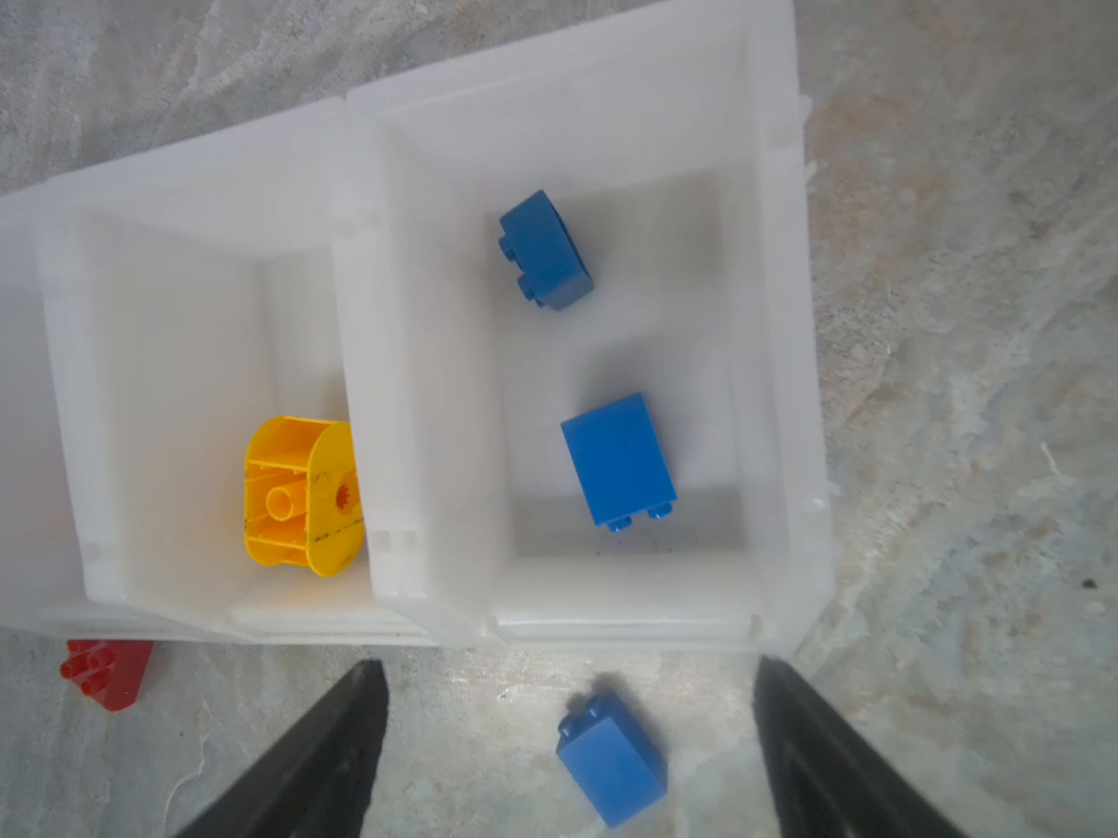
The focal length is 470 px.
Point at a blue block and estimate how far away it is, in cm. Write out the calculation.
Position in the image: (538, 248)
Endpoints: (518, 266), (571, 239)
Span in the image = √((571 - 518)² + (266 - 239)²) = 59 px
True span ≈ 2.1 cm
Depth = focal length · true span / span in the image = 470 · 2.1 / 59 = 16.7 cm
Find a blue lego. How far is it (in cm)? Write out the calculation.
Position in the image: (613, 760)
Endpoints: (577, 783), (646, 734)
Span in the image = √((646 - 577)² + (783 - 734)²) = 85 px
True span ≈ 3.5 cm
Depth = focal length · true span / span in the image = 470 · 3.5 / 85 = 19.4 cm
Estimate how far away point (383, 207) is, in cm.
13.4
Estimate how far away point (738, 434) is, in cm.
19.1
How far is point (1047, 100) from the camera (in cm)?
16.2
